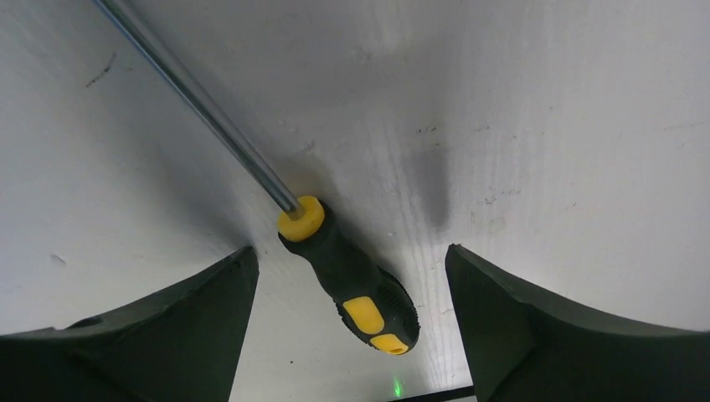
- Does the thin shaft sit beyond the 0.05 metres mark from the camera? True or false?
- True.
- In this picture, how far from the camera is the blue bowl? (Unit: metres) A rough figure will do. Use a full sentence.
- There isn't a blue bowl in this view.
